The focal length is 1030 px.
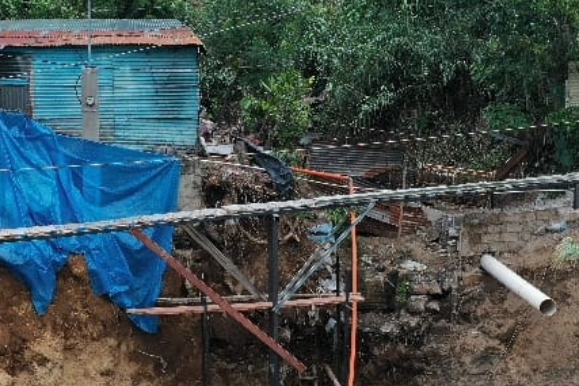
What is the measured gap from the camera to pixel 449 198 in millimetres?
18313

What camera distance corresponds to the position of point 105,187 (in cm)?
1548

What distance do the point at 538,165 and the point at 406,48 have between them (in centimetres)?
360

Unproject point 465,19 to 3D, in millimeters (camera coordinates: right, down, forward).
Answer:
(3090, -3040, 18326)

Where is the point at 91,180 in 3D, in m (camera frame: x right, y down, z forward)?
(-2.96, -0.18, 15.44)

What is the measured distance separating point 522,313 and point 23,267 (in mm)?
7548

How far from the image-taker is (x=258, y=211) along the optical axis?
1352 centimetres

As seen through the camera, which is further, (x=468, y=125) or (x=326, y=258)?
(x=468, y=125)

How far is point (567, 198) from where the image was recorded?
17.2m

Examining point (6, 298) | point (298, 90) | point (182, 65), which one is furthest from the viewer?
point (298, 90)

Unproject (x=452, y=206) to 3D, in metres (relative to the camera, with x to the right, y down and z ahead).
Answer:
(2.86, 0.24, 18.23)

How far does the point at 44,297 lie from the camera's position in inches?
582

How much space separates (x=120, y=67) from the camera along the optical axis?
1731 cm

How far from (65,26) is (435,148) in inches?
284

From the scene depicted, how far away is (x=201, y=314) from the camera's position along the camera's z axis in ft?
52.9

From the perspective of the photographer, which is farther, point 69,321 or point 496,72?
point 496,72

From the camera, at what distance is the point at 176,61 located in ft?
56.7

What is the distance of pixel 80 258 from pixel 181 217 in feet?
8.63

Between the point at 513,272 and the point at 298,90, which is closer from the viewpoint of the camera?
the point at 513,272

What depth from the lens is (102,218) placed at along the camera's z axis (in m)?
15.5

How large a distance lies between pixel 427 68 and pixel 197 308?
315 inches

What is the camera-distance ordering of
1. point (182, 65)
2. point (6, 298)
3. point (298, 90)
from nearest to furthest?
point (6, 298), point (182, 65), point (298, 90)

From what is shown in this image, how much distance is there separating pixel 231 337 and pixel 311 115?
21.9 ft
